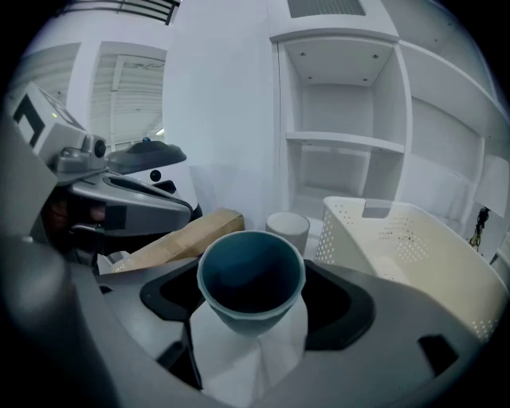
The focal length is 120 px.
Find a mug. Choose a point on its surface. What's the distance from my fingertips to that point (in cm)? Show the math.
Where the fingertips would meet: at (248, 259), depth ≈ 10.7 cm
Mug: at (286, 228), depth ≈ 20.1 cm
Ahead = object depth - fingertip depth = 20.1 - 10.7 = 9.4 cm
Right of the fingertips ≈ 6.0 cm
Down from the fingertips ≈ -0.9 cm
Straight-line distance = sqrt(ahead^2 + right^2 + down^2) = sqrt(9.4^2 + 6.0^2 + (-0.9)^2) = 11.2 cm
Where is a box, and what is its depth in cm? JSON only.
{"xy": [184, 238], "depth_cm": 42.8}
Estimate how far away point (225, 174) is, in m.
0.728
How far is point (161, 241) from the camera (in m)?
0.394
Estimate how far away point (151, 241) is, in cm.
45.7
